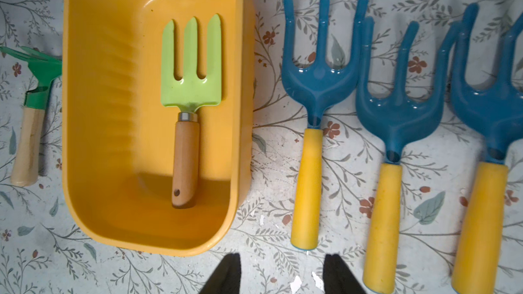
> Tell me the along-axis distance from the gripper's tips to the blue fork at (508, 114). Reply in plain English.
The forward distance from the fingertips along the gripper's pointing direction to the blue fork at (508, 114) is 10 centimetres.
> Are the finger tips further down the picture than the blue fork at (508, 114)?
Yes.
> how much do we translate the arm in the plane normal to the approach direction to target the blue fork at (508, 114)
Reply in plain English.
Lining up the fingers on the blue fork at (508, 114) means moving them 18 centimetres to the right and 3 centimetres up.
